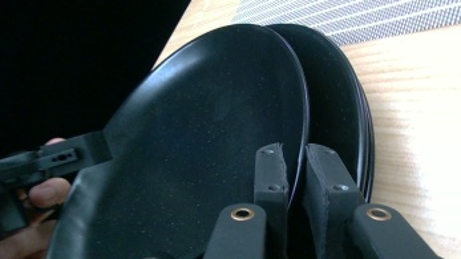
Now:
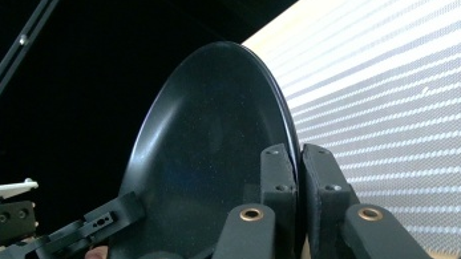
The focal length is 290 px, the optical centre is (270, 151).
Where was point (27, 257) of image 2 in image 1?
out of view
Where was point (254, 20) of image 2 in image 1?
out of view
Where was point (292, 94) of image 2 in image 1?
out of view
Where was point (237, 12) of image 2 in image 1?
out of view
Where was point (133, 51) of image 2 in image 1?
out of view
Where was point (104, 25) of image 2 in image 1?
out of view
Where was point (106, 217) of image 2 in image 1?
moved
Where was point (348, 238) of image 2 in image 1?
on the gripper
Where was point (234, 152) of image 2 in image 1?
moved
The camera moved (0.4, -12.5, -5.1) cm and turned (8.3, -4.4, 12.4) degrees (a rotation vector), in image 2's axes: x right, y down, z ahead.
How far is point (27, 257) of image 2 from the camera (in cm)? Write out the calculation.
Same point in image 1: out of view, so can't triangulate
Estimated depth ≈ 19.7 cm
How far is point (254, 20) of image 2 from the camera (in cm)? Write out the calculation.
Same point in image 1: out of view, so can't triangulate
Estimated depth ≈ 147.6 cm
